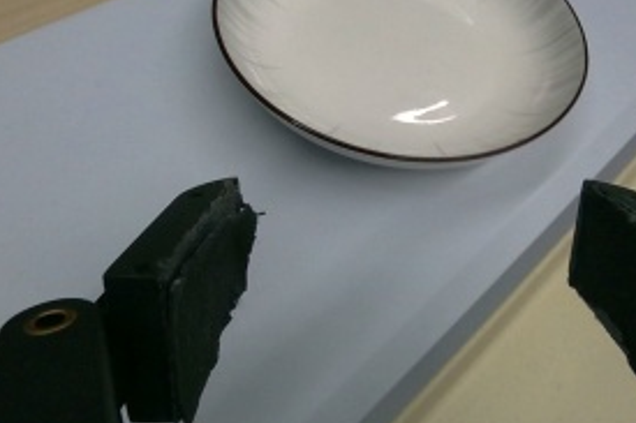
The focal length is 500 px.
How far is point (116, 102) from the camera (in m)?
0.236
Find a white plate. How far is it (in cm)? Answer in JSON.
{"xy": [401, 31], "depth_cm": 28.4}
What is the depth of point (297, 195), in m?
0.221
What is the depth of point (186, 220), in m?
0.079
